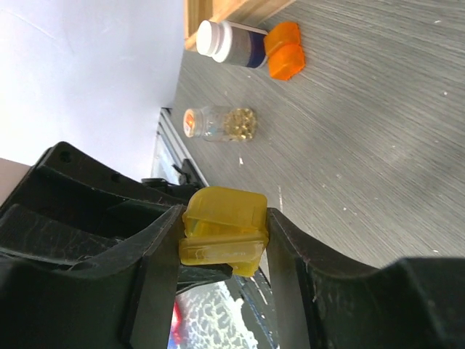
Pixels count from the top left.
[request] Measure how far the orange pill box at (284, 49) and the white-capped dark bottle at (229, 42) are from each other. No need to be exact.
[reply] 0.07m.
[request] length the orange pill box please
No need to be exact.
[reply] 0.06m.
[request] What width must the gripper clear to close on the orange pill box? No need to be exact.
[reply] 0.04m.
